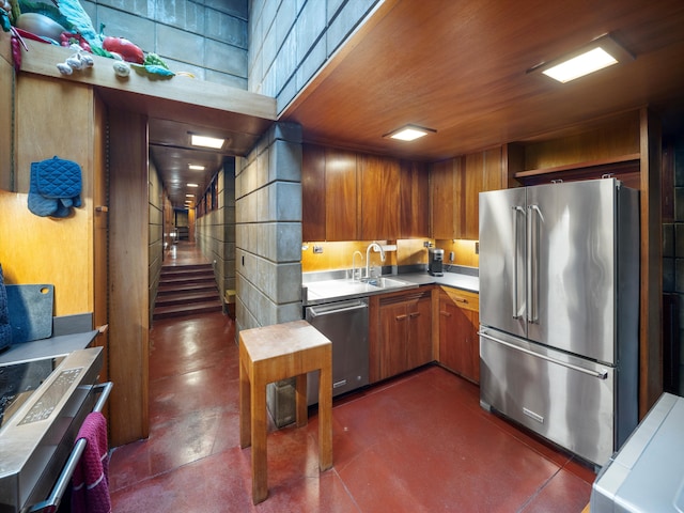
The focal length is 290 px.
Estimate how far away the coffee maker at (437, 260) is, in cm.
355.5
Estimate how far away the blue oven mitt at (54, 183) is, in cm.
156.4
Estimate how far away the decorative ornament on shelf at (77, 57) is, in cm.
159.5
